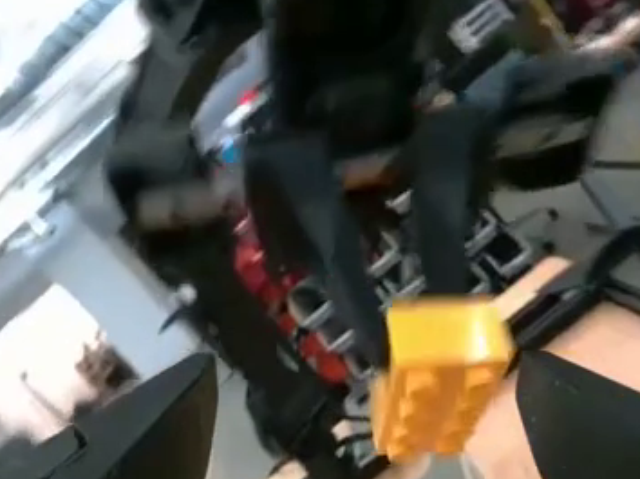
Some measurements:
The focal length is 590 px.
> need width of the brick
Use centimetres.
3.5 centimetres
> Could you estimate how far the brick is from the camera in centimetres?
15.4 centimetres
